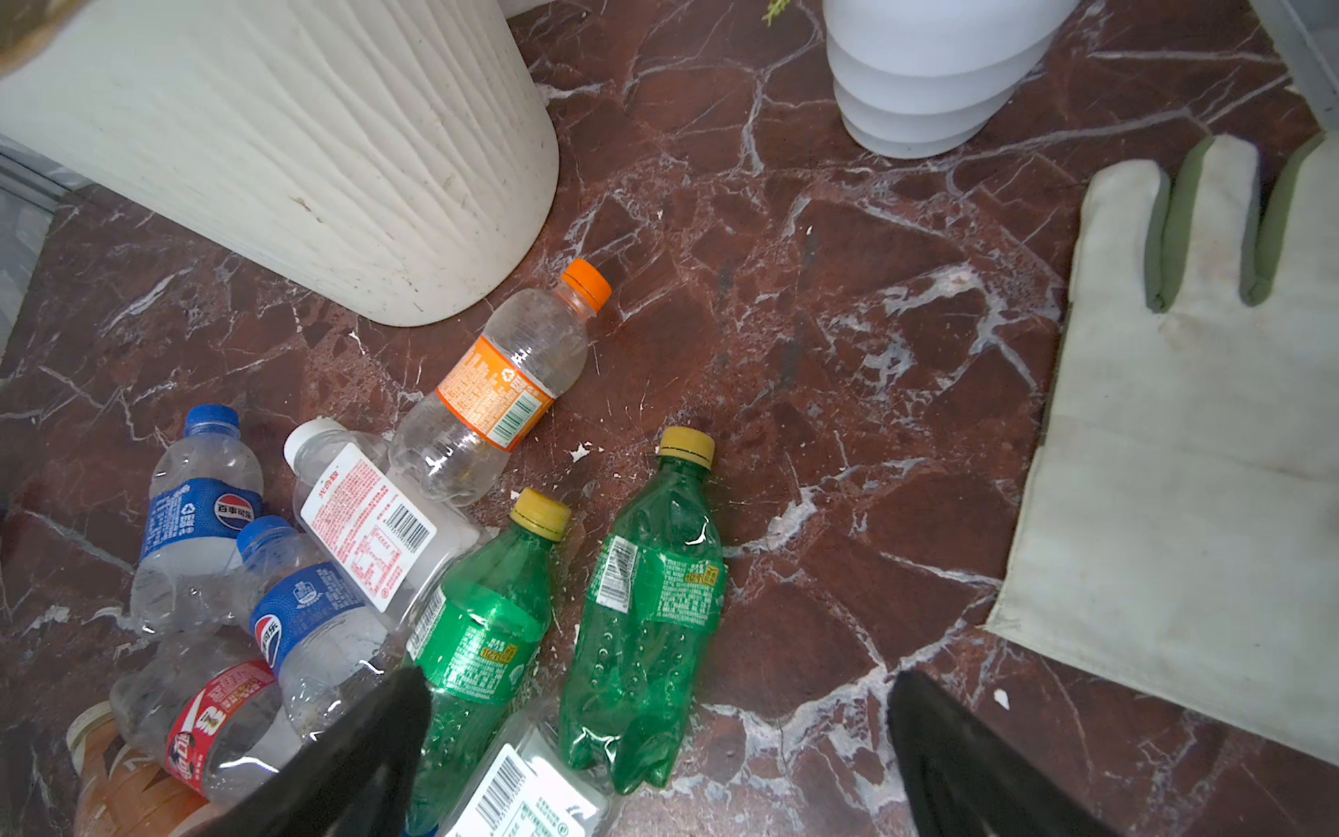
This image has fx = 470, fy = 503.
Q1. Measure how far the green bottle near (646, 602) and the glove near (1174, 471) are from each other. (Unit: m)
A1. 0.243 meters.

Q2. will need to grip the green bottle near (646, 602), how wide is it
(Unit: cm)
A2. 6.5 centimeters.

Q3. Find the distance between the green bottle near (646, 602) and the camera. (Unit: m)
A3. 0.229 meters.

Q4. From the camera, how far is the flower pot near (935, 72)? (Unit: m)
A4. 0.223 meters.

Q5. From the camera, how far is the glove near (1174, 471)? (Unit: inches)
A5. 8.2 inches.

